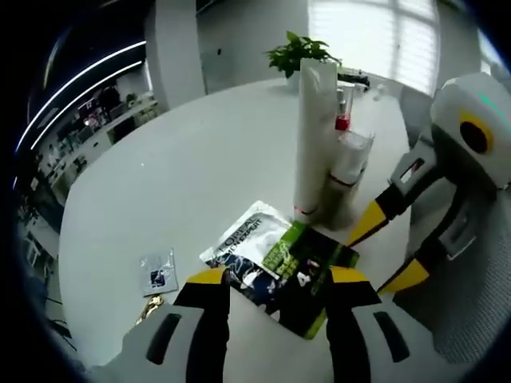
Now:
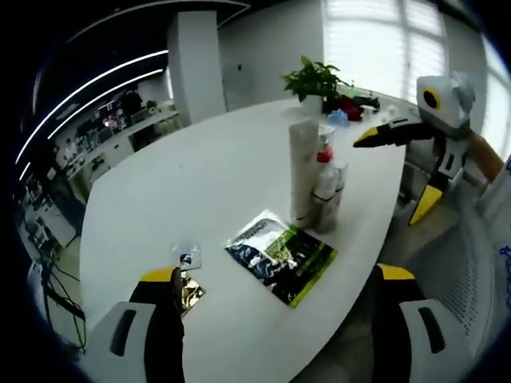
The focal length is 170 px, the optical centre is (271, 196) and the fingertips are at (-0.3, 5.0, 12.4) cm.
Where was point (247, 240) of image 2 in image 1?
[236, 247]
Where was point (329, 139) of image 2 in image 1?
[346, 98]
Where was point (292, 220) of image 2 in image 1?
[296, 214]
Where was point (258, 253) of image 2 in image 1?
[253, 266]
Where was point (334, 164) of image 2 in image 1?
[357, 133]
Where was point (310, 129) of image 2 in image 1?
[329, 77]
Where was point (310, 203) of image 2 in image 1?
[324, 190]
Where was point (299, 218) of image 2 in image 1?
[308, 211]
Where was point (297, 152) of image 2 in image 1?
[312, 109]
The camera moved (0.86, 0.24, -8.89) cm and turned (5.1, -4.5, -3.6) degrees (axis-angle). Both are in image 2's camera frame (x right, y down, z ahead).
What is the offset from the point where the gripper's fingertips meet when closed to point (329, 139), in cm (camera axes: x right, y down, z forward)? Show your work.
In image 1: (346, 98)
Lens distortion: too large to triangulate
Estimated depth ~ 23.2 cm
Right of the camera ~ 8.6 cm
Down from the camera ~ -8.6 cm
Offset = (right, down, depth) - fingertips = (8.6, -8.6, 23.2) - (-0.3, 5.0, 12.4) = (8.9, -13.6, 10.8) cm
Would closing now pinch that exact spot? no
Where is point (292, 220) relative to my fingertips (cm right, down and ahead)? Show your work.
In image 1: (296, 214)
Lens distortion: small
With the camera's turn undone = (296, 214) rotated by (-5.1, 4.5, 3.6) degrees = (309, 232)
Parallax in x = 309 - 292 = 17 px
Pixels from centre = 309 - 271 = 38 px
Depth = (focal length * move right - pixels from centre * move ahead) / parallax = (170 * 0.86 - 38 * (-8.89)) / 17 = (146.2 - (-337.82)) / 17 = 484.02 / 17 = 28.5 cm
Right of the camera = (x - centre x) * depth / focal length = (292 - 271) * 28.5 / 170 = 3.5 cm
Down from the camera = (y - centre y) * depth / focal length = (220 - 196) * 28.5 / 170 = 4.0 cm
Offset = (right, down, depth) - fingertips = (3.5, 4.0, 28.5) - (-0.3, 5.0, 12.4) = (3.8, -1.0, 16.1) cm
Would closing now pinch that exact spot? no
